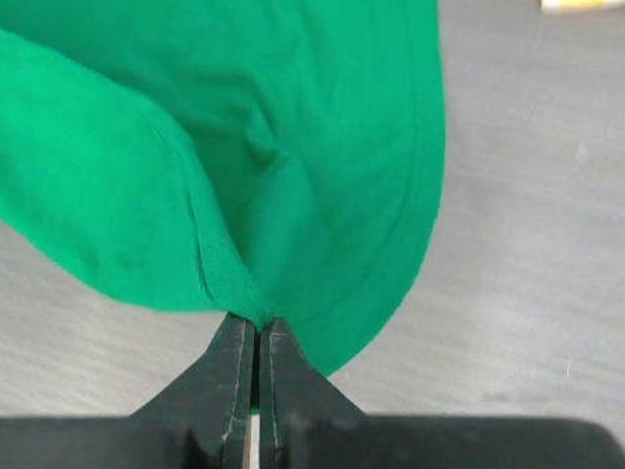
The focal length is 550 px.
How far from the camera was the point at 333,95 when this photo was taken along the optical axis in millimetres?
400

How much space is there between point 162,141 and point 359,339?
18.8 cm

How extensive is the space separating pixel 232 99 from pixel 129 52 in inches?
3.59

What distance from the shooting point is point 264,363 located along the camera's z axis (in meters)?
0.10

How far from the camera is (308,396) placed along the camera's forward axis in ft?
0.29

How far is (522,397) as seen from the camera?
0.36 metres

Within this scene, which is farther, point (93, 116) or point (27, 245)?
point (27, 245)

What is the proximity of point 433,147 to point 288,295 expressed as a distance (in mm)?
143

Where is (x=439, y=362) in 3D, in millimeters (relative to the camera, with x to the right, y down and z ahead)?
(84, 86, 373)

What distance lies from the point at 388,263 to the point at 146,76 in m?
0.23

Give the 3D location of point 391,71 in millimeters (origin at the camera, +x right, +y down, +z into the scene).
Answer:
(55, -114, 400)

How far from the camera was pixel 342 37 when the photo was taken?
40.7cm

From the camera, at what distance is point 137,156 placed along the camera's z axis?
273 millimetres

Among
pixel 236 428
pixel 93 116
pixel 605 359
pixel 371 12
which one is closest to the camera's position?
pixel 236 428

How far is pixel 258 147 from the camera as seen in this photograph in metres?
0.39

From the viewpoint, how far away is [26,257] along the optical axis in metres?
0.41

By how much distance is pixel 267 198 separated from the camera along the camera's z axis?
0.39m

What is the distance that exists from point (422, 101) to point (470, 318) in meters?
0.15

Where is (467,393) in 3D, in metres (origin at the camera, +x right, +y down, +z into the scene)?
(0.102, 0.105, 0.368)

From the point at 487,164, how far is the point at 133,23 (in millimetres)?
283

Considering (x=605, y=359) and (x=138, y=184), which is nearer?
(x=138, y=184)

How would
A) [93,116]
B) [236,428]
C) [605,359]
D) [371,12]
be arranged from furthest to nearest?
1. [371,12]
2. [605,359]
3. [93,116]
4. [236,428]

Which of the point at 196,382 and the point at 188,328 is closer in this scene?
the point at 196,382
